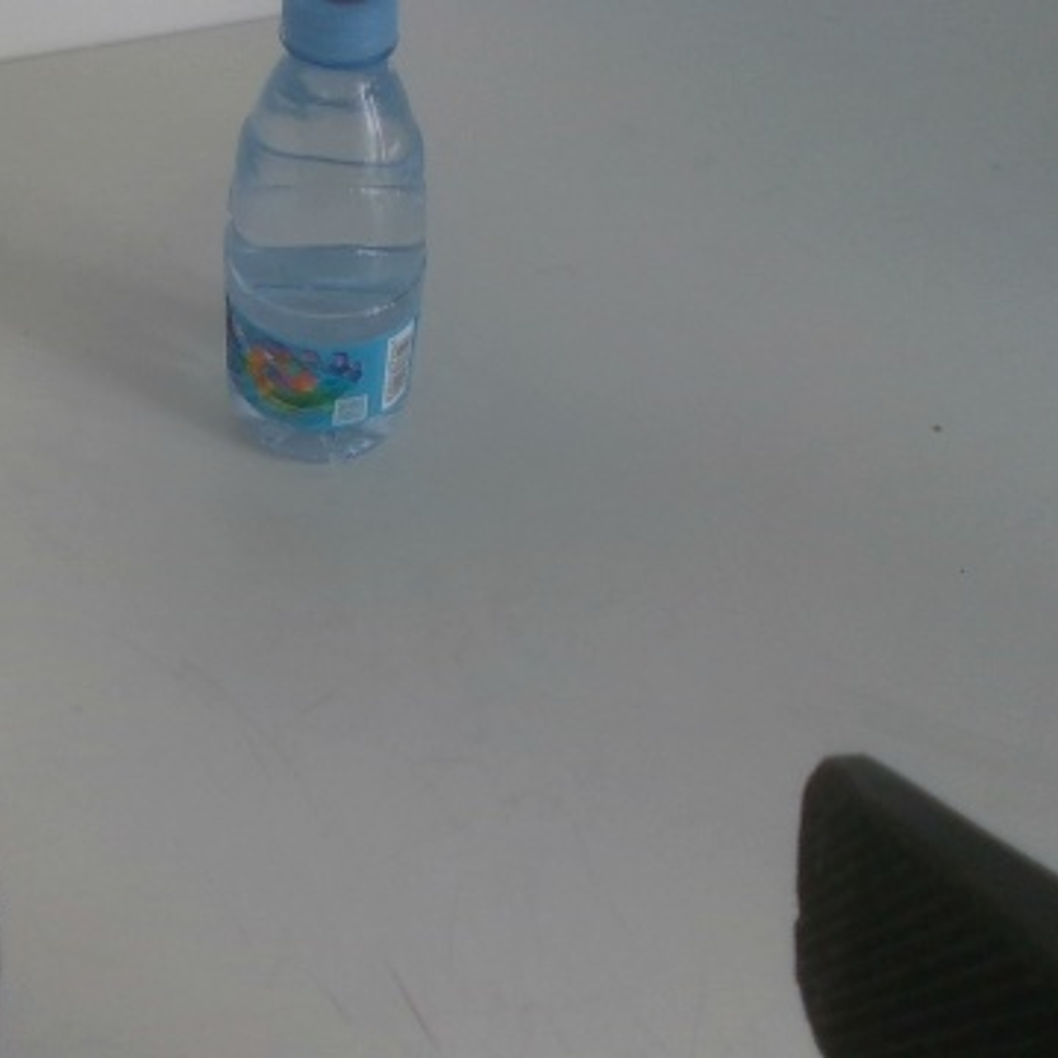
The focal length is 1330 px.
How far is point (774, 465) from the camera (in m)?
0.487
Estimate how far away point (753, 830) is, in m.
0.391
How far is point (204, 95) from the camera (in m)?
0.617
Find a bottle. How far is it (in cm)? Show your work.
Location: (327, 292)
Edges: (224, 230), (424, 230)
Size in pixels = 424 − 224 = 200 px
True size ≈ 6.3 cm
Depth = focal length × true size / size in pixels = 1330 × 6.3 / 200 = 41.9 cm
